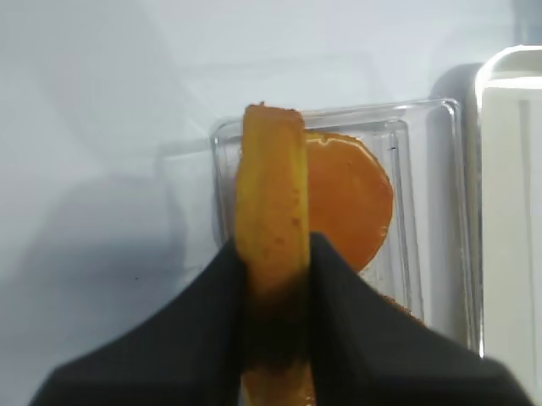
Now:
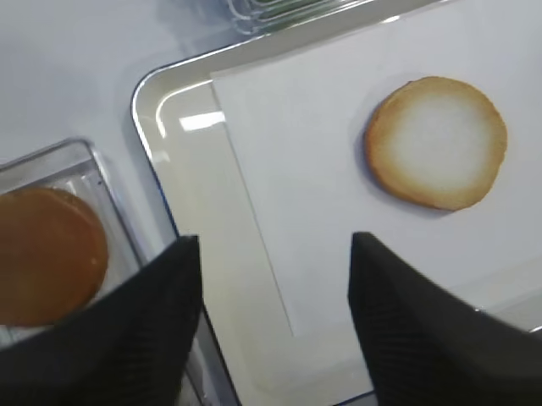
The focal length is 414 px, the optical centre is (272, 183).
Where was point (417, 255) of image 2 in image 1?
out of view
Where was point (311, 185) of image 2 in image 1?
out of view
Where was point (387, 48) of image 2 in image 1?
out of view
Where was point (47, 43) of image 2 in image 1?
out of view
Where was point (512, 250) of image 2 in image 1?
out of view
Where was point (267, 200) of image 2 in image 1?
out of view
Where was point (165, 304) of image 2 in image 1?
on the gripper
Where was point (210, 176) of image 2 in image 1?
[504, 173]
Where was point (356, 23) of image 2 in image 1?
out of view
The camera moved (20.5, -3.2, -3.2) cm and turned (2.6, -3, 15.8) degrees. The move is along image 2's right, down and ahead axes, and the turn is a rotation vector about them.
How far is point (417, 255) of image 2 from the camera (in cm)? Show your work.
Match in image 1: out of view, so can't triangulate
Estimated depth ~ 30.8 cm
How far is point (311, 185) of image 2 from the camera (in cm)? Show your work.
Match in image 1: out of view, so can't triangulate
Estimated depth ~ 30.4 cm
